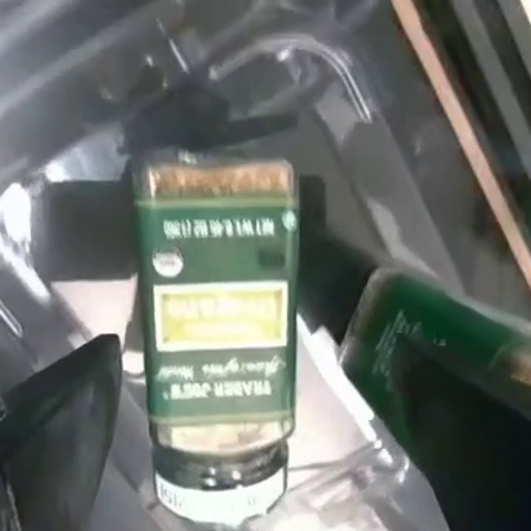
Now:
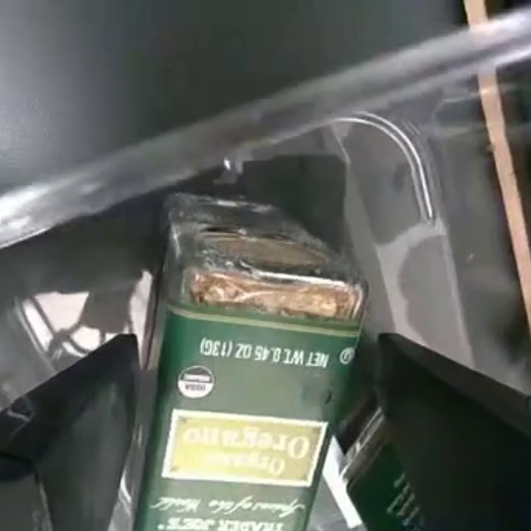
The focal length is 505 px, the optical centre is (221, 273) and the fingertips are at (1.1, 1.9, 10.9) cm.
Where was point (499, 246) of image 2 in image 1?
[446, 138]
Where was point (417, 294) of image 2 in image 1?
[384, 194]
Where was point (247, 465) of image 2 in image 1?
[227, 330]
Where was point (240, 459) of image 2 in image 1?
[219, 325]
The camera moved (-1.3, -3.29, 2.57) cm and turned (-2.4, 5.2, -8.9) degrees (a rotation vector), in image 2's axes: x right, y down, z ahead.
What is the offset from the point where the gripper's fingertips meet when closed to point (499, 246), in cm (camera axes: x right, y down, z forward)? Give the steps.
In image 1: (446, 138)
Lens distortion: small
With the camera's turn undone = (446, 138) rotated by (2.4, -5.2, 8.9) degrees = (414, 153)
Disparity in y = 153 - 246 = -93 px
Pixels from centre = 153 - 273 = -120 px
Depth = (focal length * move down - pixels from centre * move ahead) / disparity = (505 * (-3.29) - (-120) * 2.57) / (-93) = (-1661.45 - (-308.4)) / (-93) = -1353.05 / (-93) = 14.5 cm
Right of the camera = (x - centre x) * depth / focal length = (499 - 221) * 14.5 / 505 = 8.0 cm
Down from the camera = (y - centre y) * depth / focal length = (246 - 273) * 14.5 / 505 = -0.8 cm
From the fingertips = (right, down, depth) - fingertips = (8.0, -0.8, 14.5) - (1.1, 1.9, 10.9) = (6.9, -2.7, 3.6) cm
If I closed now, would that point be between the fingertips? no
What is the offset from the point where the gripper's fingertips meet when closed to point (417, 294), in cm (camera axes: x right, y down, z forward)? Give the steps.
In image 1: (384, 194)
Lens distortion: small
With the camera's turn undone = (384, 194) rotated by (2.4, -5.2, 8.9) degrees = (347, 197)
Disparity in y = 197 - 294 = -97 px
Pixels from centre = 197 - 273 = -76 px
Depth = (focal length * move down - pixels from centre * move ahead) / disparity = (505 * (-3.29) - (-76) * 2.57) / (-97) = (-1661.45 - (-195.32)) / (-97) = -1466.13 / (-97) = 15.1 cm
Right of the camera = (x - centre x) * depth / focal length = (417 - 221) * 15.1 / 505 = 5.9 cm
Down from the camera = (y - centre y) * depth / focal length = (294 - 273) * 15.1 / 505 = 0.6 cm
From the fingertips = (right, down, depth) - fingertips = (5.9, 0.6, 15.1) - (1.1, 1.9, 10.9) = (4.8, -1.3, 4.2) cm
If I closed now, would that point be between the fingertips? no
